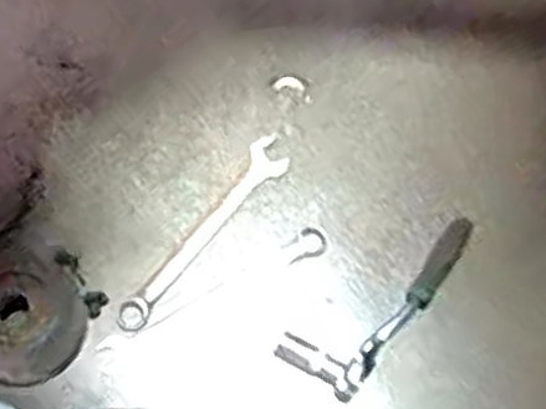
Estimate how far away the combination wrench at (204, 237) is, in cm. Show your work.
Edge pixels: (279, 141), (116, 321)
Actual size across the line of sight ≈ 17.7 cm
Size in pixels = sqrt((279 - 116)^2 + (321 - 141)^2) = 243 px
Focal length ≈ 900 px
Depth = focal length * actual size / size in pixels = 900 * 17.7 / 243 = 65.6 cm
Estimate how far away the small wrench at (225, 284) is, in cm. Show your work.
Edge pixels: (95, 356), (326, 237)
Actual size across the line of sight ≈ 18.6 cm
Size in pixels = sqrt((326 - 95)^2 + (356 - 237)^2) = 260 px
Depth = focal length * actual size / size in pixels = 900 * 18.6 / 260 = 64.4 cm
